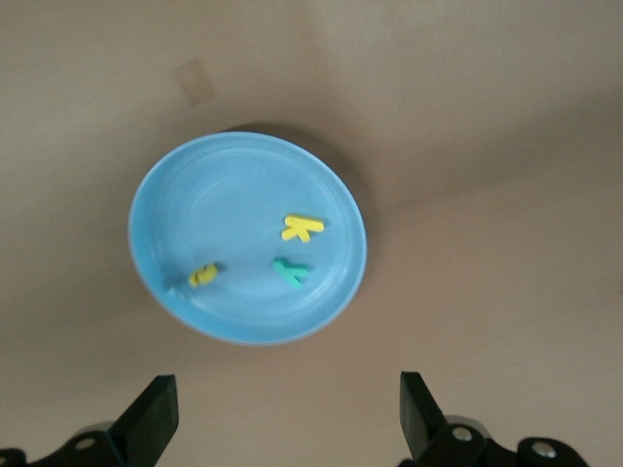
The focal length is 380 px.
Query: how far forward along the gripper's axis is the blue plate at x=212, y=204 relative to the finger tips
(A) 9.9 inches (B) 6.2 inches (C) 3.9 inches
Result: (B) 6.2 inches
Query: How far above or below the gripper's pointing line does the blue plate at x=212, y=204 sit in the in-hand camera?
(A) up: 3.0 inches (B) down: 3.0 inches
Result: (A) up: 3.0 inches
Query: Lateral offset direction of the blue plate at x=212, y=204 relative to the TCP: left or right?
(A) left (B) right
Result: (A) left
